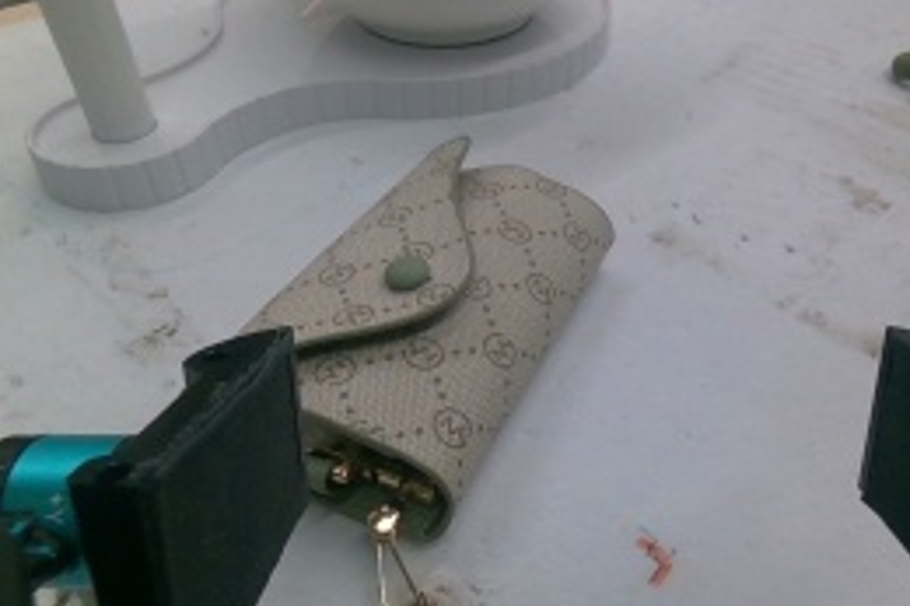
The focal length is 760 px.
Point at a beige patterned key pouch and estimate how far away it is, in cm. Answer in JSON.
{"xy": [428, 306], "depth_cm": 16.2}
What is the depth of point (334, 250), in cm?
18.4
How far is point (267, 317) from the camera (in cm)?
16.6
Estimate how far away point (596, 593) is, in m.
0.15
